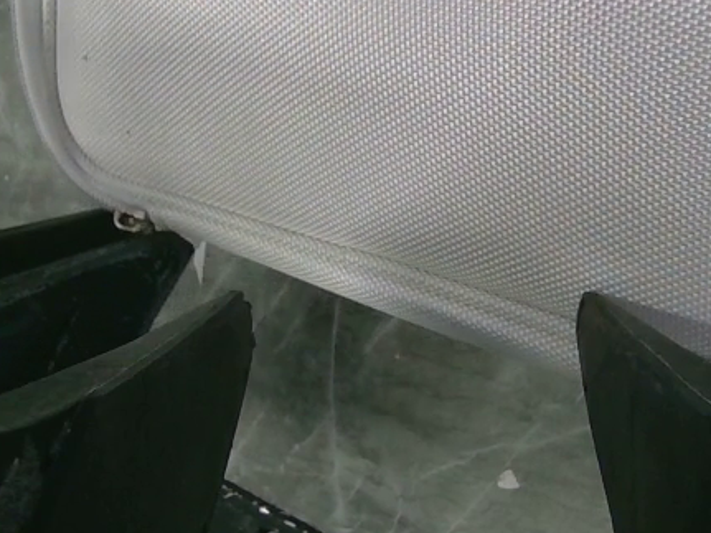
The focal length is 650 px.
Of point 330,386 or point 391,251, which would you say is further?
point 330,386

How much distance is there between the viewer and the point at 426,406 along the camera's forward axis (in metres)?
0.28

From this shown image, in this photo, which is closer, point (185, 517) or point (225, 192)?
point (185, 517)

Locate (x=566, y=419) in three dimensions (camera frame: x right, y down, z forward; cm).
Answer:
(8.2, 6.0, 24.9)

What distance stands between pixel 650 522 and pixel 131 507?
76 millimetres

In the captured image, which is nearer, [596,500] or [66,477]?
[66,477]

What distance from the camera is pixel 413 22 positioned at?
0.14 meters

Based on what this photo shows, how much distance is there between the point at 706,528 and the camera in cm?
7.4

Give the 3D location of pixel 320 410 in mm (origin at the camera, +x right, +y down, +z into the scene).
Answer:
(-15, 67, 313)

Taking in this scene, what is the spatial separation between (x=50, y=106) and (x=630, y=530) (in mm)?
206

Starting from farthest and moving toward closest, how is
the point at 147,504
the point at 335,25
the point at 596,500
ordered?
1. the point at 596,500
2. the point at 335,25
3. the point at 147,504

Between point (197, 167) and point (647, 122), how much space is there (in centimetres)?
12.4

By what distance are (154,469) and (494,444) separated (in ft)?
0.62

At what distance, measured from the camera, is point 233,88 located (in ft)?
0.57

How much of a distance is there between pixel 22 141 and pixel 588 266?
34.6cm

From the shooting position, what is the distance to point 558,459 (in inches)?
10.01

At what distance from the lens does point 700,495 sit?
0.248 ft

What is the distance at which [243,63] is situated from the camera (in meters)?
0.17

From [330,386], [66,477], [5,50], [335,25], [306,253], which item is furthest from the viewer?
[5,50]

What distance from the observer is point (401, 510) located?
0.30 meters

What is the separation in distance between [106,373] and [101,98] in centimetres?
12.4

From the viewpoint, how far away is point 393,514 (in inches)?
12.00

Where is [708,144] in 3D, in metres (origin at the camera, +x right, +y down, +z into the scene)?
(0.068, -0.024, 0.117)
